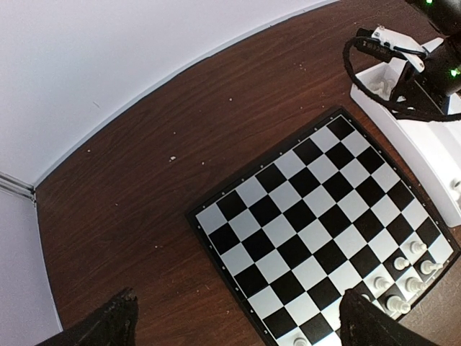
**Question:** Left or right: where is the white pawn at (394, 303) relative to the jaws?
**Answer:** right

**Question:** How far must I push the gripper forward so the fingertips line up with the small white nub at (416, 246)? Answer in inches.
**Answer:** 4.8 in

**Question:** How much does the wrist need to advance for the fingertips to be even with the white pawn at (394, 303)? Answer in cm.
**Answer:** 7.9 cm

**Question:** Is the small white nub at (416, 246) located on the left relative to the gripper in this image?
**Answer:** no

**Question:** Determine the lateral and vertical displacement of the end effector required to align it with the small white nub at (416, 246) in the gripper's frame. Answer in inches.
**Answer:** right 8.8 in, then down 3.5 in

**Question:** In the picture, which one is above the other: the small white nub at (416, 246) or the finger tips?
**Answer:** the small white nub at (416, 246)

